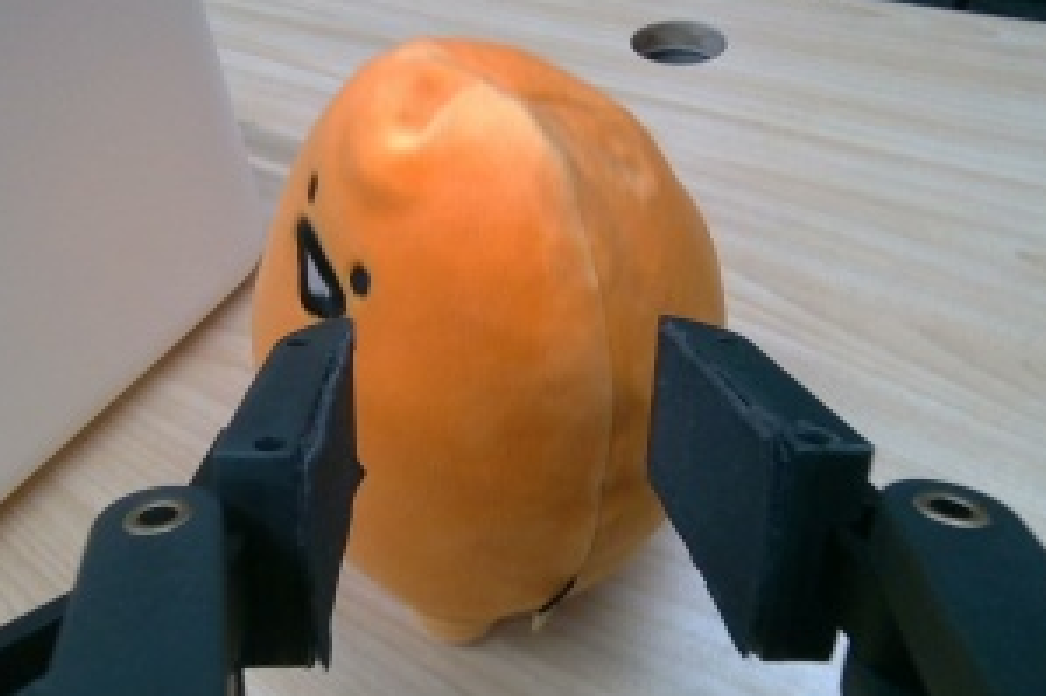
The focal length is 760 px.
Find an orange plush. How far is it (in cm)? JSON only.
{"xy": [488, 229], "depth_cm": 13.1}
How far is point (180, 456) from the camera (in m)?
0.263
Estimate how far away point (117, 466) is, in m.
0.263
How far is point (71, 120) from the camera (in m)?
0.205
